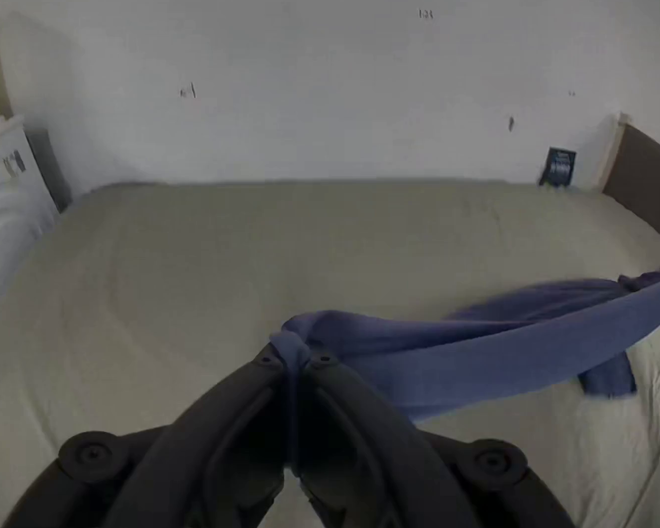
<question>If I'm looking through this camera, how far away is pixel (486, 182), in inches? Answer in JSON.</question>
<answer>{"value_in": 31.2}</answer>
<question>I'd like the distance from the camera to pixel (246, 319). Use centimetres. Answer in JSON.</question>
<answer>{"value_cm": 40.8}</answer>
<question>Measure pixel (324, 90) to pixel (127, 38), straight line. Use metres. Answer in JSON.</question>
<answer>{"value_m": 0.589}</answer>
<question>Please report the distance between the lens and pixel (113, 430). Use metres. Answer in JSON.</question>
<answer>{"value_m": 0.252}</answer>
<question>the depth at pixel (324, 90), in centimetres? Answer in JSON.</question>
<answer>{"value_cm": 63.6}</answer>
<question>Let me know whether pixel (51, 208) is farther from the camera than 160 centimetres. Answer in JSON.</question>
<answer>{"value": false}</answer>
